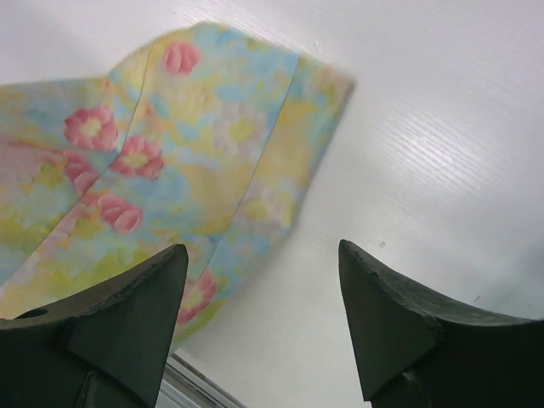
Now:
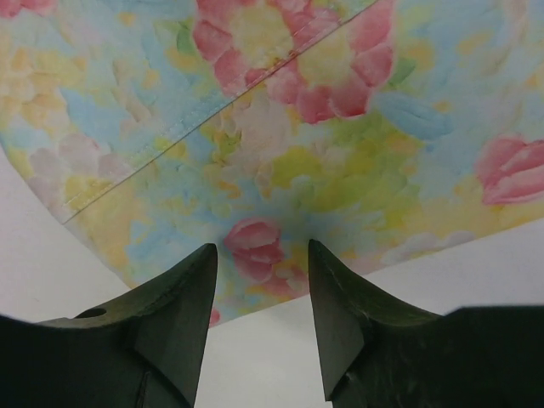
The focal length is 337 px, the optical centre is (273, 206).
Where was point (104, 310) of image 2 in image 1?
on the gripper
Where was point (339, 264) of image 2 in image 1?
on the gripper
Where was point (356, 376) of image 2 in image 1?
on the gripper
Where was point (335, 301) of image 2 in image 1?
on the gripper
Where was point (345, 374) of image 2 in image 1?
on the gripper
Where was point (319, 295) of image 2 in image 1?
on the gripper
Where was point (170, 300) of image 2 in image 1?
on the gripper
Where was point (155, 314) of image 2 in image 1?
on the gripper
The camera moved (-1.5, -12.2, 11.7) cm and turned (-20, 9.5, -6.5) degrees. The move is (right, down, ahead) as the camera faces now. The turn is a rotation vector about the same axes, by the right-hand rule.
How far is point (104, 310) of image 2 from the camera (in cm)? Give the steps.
In image 1: it moves with the camera, so can't triangulate
Estimated depth ≈ 7.6 cm
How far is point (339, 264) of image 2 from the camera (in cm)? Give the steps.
In image 1: it moves with the camera, so can't triangulate
Estimated depth ≈ 11.2 cm
